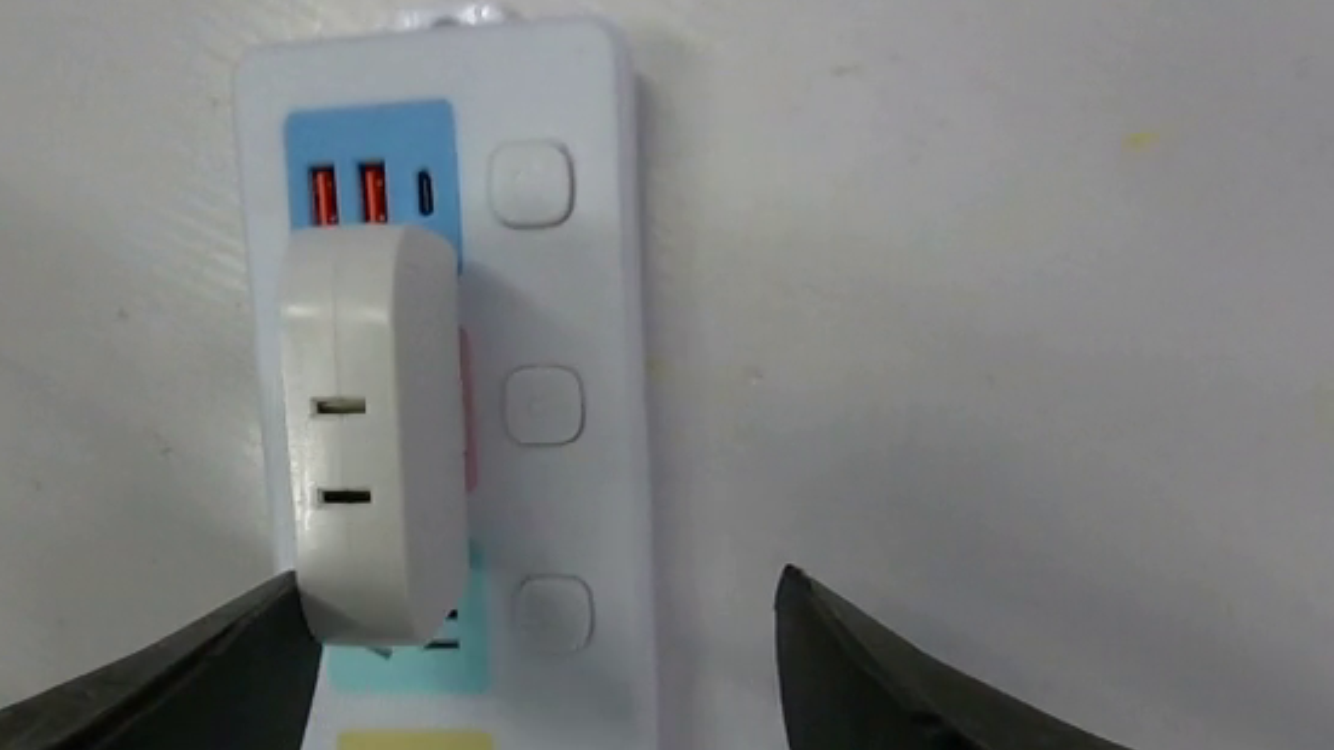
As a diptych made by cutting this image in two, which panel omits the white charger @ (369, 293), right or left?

right

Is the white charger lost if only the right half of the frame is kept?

yes

